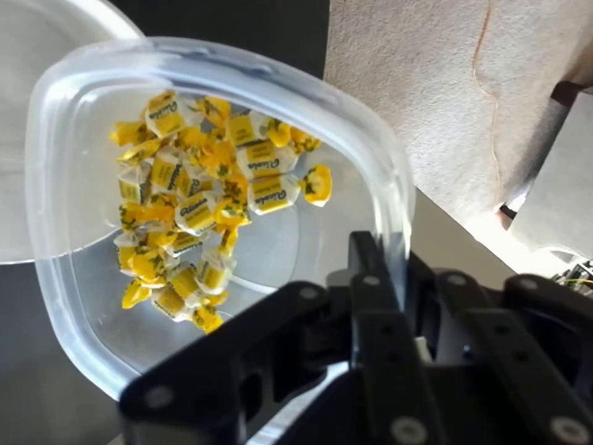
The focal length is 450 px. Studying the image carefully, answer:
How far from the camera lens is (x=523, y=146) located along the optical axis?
2.132 meters

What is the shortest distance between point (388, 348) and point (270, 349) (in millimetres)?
30

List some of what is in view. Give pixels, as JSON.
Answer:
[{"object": "small rounded-rectangular clear plastic lunchbox", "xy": [278, 243]}]

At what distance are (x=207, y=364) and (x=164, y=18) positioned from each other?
269 mm

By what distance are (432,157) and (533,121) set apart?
1.984 ft

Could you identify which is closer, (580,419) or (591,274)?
(580,419)

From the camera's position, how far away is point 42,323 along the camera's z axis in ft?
1.336

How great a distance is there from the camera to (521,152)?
215.9 cm

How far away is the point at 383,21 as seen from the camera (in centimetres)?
125.6

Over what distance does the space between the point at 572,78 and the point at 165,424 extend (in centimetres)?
236.8

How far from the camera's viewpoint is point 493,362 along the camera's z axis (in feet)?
0.284

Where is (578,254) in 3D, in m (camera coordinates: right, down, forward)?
(1.383, 0.159, 2.216)

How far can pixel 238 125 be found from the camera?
0.613 ft

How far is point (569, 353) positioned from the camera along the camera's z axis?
114 millimetres

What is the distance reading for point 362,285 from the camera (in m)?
0.125

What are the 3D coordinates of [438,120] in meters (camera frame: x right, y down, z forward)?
(0.524, -0.377, 1.668)

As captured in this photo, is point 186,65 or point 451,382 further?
point 186,65

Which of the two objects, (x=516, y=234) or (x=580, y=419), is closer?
(x=580, y=419)
